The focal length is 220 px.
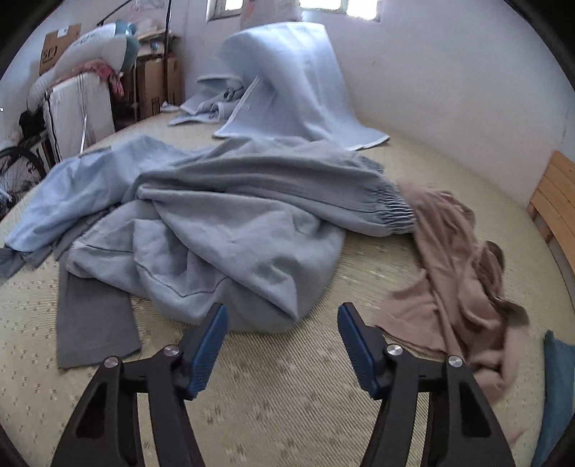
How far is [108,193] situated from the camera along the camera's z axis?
26.9 centimetres

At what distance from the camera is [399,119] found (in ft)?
2.559

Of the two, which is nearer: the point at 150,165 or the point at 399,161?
the point at 150,165

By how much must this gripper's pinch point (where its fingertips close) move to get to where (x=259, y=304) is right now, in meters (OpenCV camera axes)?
(-0.021, 0.007, 0.041)

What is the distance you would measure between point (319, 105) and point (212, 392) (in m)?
0.699

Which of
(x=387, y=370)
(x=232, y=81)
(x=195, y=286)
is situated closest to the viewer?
(x=387, y=370)

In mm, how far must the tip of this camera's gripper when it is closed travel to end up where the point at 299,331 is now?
80

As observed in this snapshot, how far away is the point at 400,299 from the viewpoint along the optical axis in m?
0.224

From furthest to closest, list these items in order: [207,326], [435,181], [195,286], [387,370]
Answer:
[435,181], [195,286], [207,326], [387,370]

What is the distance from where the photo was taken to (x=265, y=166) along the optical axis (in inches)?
10.15

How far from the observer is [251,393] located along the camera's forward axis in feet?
0.499

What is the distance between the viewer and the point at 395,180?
1.465 feet

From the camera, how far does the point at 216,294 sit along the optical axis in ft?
0.564

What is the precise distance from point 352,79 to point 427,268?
0.930m

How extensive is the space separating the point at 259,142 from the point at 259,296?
286 millimetres

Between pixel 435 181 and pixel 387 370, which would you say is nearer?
pixel 387 370

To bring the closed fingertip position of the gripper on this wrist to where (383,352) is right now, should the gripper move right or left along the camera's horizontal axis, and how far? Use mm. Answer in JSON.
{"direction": "right", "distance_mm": 38}

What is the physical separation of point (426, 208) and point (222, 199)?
27.5cm

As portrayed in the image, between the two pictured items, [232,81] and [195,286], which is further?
[232,81]

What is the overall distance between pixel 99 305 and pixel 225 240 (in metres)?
0.168

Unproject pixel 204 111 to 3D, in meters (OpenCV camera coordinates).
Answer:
(-0.294, -0.503, 0.658)

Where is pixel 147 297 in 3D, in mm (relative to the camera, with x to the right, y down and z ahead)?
(-142, 51, 194)

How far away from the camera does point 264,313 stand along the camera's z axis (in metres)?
0.171

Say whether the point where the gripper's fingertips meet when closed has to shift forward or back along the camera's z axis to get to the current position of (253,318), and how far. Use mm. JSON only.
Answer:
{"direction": "forward", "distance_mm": 43}

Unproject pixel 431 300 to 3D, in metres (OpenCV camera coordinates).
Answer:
(0.175, 0.061, 0.219)

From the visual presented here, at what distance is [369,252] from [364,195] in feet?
0.248

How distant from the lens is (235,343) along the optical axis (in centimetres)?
18.2
